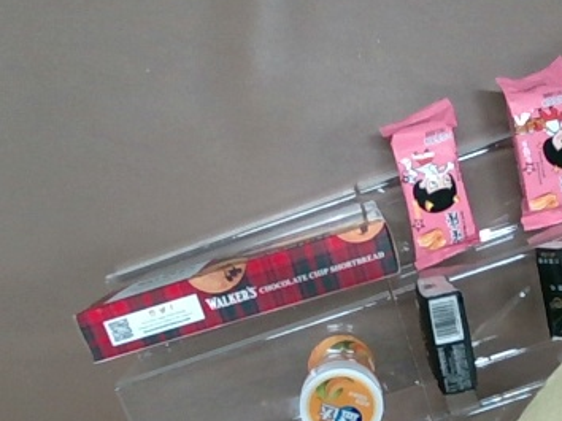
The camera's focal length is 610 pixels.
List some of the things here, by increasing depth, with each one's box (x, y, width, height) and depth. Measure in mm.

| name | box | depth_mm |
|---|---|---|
| small black box | [418, 276, 58, 118] | 414 |
| red plaid cookie box | [76, 213, 322, 149] | 446 |
| pink snack packet | [381, 98, 98, 172] | 469 |

